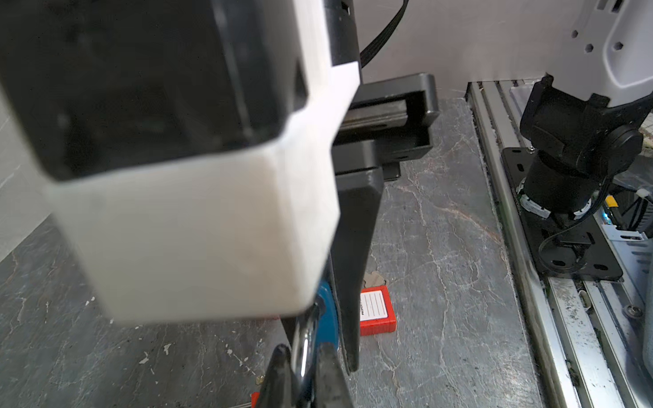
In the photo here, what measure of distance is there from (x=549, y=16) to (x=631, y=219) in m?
0.358

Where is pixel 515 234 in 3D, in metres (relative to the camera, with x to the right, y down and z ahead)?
(0.219, 0.033, 0.369)

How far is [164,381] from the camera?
0.964 feet

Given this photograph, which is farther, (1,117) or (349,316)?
(1,117)

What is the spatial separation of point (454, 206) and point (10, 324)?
587mm

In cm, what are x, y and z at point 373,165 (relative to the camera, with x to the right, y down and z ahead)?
(1.5, -1.2, 10.0)

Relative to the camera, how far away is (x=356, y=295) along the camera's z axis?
11.4cm

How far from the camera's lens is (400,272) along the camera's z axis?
0.350 metres

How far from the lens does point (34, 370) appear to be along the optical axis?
0.313 m

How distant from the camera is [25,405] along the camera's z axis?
11.40 inches

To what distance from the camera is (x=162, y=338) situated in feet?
1.063

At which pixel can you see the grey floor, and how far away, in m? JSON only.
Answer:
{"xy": [456, 312], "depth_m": 0.315}

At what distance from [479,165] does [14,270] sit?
70.2cm

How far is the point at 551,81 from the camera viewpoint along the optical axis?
294 mm

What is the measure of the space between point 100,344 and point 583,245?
0.534 m

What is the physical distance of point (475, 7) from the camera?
535 mm

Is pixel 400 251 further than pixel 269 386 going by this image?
Yes

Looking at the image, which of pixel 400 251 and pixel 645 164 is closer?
pixel 400 251
